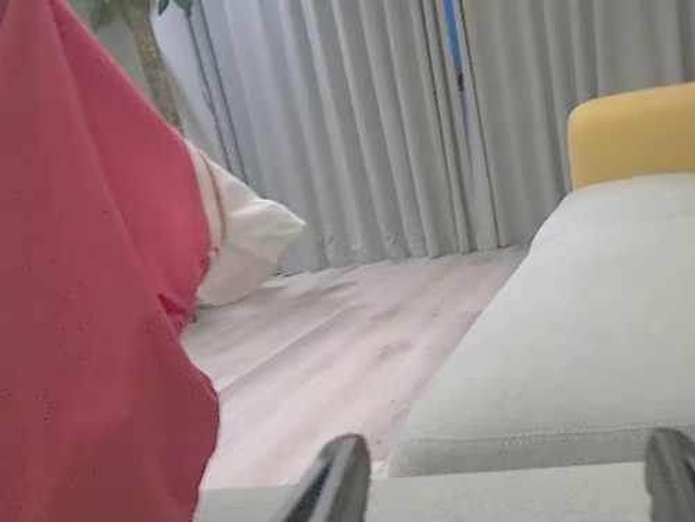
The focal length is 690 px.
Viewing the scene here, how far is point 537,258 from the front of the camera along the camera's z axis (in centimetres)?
132.0

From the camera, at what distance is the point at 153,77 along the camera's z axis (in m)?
3.623

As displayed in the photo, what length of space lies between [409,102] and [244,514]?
361.0 centimetres

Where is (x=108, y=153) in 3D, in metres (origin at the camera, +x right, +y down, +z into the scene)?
(-0.108, -0.047, 0.366)

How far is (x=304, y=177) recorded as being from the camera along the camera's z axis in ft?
13.794

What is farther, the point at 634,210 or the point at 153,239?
the point at 634,210

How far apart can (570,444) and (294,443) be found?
44.15 inches

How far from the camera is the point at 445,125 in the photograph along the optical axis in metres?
3.847

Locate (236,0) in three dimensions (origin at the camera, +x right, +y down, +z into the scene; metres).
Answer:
(-0.552, -1.353, 4.171)

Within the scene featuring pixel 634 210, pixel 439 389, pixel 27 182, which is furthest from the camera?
pixel 634 210

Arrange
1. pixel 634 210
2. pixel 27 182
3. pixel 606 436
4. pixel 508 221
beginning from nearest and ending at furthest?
pixel 27 182, pixel 606 436, pixel 634 210, pixel 508 221

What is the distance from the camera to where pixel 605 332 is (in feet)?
2.361

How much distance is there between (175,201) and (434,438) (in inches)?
14.32

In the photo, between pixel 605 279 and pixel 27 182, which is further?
pixel 605 279

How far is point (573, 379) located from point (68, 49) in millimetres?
480

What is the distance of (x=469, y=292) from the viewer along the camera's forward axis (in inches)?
111.44

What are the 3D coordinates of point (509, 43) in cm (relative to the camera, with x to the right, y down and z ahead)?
(83.2, -109.8, 365.5)

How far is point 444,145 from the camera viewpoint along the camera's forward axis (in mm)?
3863

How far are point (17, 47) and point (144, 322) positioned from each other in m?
0.125

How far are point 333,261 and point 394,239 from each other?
41.5cm

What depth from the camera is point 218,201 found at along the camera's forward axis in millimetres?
388

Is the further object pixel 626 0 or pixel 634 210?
pixel 626 0

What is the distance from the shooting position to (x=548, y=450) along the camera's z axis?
0.576 metres
